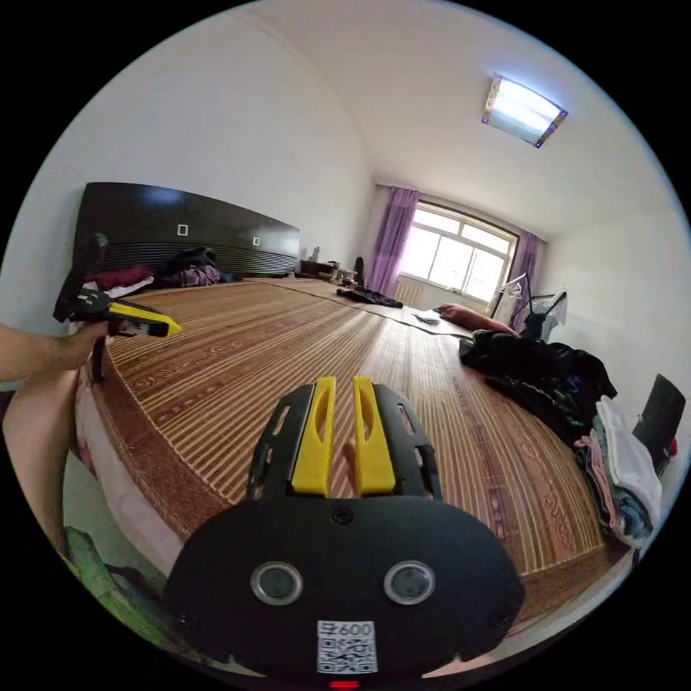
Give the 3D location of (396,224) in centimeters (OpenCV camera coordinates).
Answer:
(128.2, -301.1, 410.6)

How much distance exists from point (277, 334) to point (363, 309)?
715mm

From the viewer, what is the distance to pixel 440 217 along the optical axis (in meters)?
3.927

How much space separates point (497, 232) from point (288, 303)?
214.24 inches

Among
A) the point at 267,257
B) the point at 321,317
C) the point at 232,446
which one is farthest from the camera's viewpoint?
the point at 267,257

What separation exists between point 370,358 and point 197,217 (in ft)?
5.375

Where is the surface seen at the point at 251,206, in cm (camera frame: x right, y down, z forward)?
(-88.8, -144.8, 159.3)

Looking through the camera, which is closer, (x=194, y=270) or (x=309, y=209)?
(x=194, y=270)

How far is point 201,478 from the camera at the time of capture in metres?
0.168

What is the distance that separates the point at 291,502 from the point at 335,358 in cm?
47.8

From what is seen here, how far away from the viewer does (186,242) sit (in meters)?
1.080

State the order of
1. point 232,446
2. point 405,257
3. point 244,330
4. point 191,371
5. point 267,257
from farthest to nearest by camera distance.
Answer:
1. point 405,257
2. point 267,257
3. point 244,330
4. point 191,371
5. point 232,446

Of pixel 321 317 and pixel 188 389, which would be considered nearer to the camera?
pixel 188 389

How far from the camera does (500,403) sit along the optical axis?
427mm

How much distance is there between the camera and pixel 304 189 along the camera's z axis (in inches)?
83.09

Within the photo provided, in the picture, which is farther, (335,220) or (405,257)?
(405,257)

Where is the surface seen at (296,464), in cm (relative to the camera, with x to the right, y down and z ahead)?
(-1.6, 3.9, 6.5)

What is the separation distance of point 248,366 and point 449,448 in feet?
1.340

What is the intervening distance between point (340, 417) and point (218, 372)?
0.243 m

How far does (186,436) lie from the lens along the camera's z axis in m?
0.205

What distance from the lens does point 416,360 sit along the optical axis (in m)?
0.648

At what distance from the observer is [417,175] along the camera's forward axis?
10.219ft

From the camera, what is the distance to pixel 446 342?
0.921 metres
